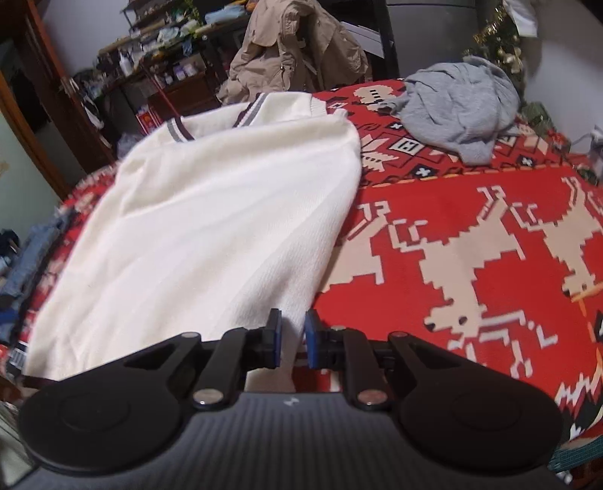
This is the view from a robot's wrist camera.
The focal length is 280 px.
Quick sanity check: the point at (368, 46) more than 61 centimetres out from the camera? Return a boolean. True
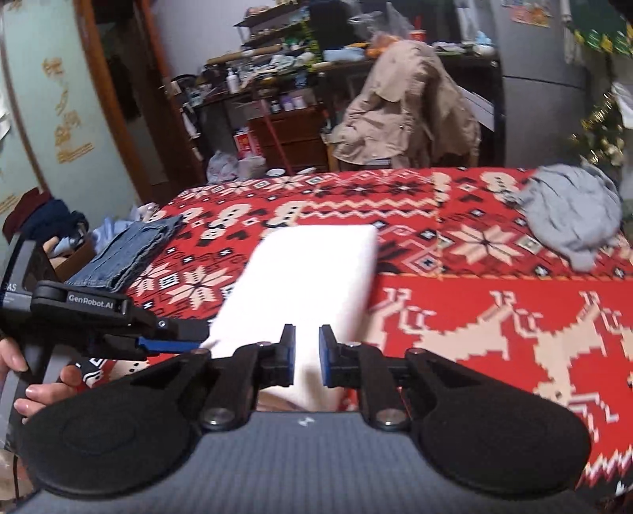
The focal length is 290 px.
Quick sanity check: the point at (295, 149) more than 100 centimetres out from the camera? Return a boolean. True
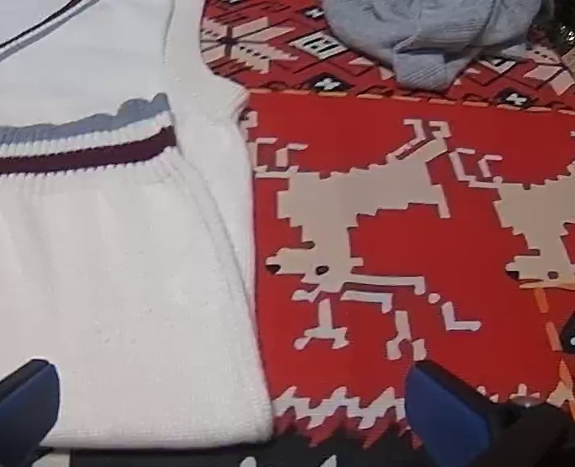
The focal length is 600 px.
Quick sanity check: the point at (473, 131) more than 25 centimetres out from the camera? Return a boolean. True
